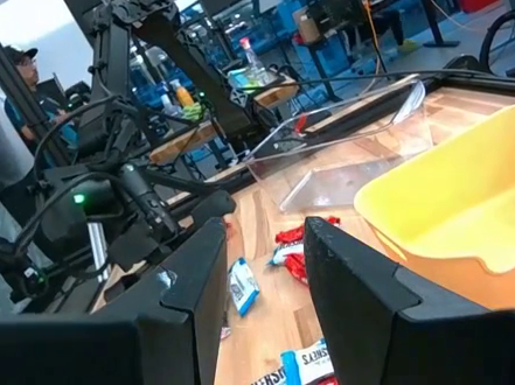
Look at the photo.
<question>distance from fingertips to the orange basket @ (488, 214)?</question>
<answer>33.4 centimetres.</answer>
